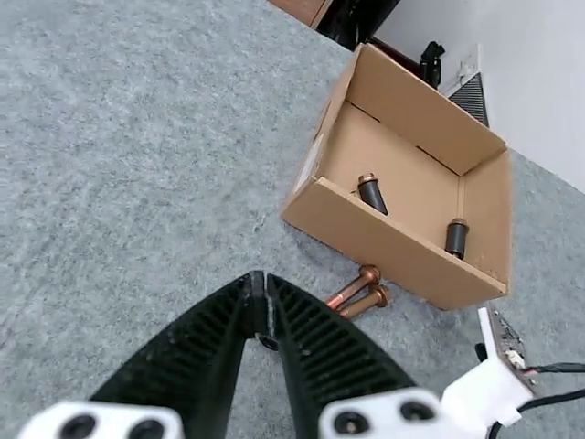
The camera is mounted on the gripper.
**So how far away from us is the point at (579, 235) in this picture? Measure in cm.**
The point at (579, 235) is at a depth of 47.1 cm.

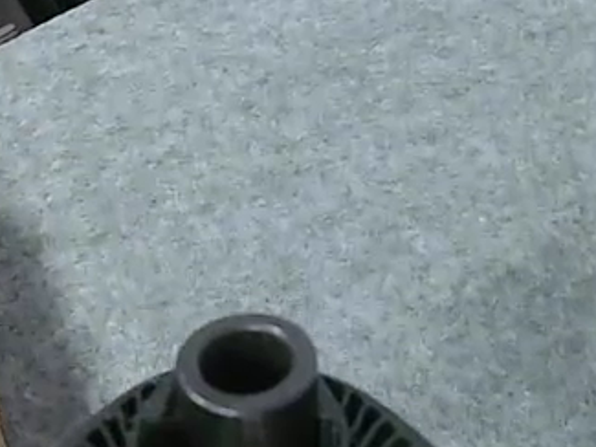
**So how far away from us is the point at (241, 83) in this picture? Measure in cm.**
The point at (241, 83) is at a depth of 45.5 cm.

